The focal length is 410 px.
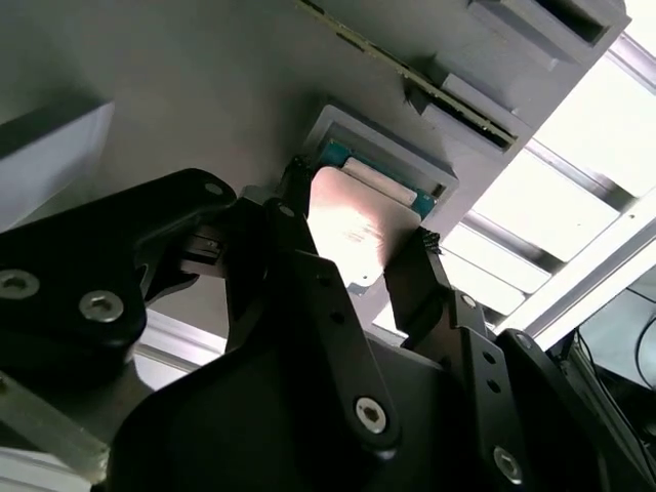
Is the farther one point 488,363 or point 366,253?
point 366,253

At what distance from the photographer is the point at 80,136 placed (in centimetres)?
14.1

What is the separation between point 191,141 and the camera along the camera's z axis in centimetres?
15.6

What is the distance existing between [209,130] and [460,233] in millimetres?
116

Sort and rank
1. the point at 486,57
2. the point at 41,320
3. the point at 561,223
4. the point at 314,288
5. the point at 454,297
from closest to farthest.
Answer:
1. the point at 41,320
2. the point at 314,288
3. the point at 454,297
4. the point at 486,57
5. the point at 561,223

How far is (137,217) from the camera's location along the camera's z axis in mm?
86

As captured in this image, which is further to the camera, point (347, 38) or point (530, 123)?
point (530, 123)

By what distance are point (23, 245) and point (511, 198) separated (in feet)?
0.558

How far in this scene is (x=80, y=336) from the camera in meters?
0.059

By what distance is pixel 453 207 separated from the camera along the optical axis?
0.555 feet

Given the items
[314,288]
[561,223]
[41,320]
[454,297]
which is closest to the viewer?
[41,320]

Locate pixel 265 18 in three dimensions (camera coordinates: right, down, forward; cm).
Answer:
(-2.0, -7.4, 13.3)

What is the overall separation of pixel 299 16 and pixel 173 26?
0.042m

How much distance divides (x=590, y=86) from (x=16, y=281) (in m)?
0.181

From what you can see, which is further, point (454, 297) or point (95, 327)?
point (454, 297)

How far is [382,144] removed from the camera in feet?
0.471

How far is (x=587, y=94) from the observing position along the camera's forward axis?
0.492 ft

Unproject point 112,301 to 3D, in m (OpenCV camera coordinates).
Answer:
(-0.035, 0.009, 0.066)

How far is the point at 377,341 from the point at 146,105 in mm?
122

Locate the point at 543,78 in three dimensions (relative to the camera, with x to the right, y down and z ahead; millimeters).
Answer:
(76, -58, 141)

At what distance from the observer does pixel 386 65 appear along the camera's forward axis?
0.460 ft

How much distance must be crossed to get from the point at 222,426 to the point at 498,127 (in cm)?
11.6

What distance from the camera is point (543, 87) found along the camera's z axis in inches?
5.61
